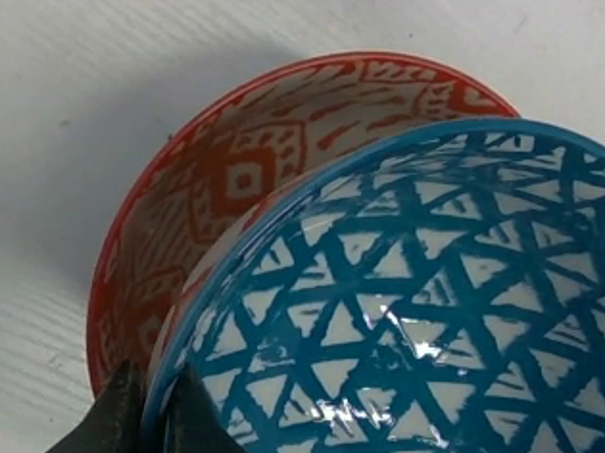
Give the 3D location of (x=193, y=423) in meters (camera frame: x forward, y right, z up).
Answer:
(0.108, -0.016, -0.029)

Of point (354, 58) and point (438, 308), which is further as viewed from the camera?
point (354, 58)

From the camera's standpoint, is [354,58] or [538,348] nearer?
[538,348]

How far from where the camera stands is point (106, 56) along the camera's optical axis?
0.19m

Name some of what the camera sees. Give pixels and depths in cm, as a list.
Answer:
- red-patterned bowl (231, 173): 16.0 cm

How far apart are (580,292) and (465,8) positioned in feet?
0.31

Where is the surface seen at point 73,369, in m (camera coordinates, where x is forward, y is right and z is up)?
(0.206, -0.066, -0.041)

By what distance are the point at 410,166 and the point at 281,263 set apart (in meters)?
0.03

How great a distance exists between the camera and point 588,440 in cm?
17.2

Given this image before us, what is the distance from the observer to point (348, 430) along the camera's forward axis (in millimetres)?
177

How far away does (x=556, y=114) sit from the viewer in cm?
24.5

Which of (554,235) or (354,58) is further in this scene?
(354,58)

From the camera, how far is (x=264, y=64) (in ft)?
0.69

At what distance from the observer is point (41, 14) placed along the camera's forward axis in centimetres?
18.5

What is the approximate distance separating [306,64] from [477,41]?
0.183 ft

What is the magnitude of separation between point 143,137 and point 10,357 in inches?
2.83

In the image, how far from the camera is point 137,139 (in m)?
0.20

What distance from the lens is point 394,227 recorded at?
0.570 feet
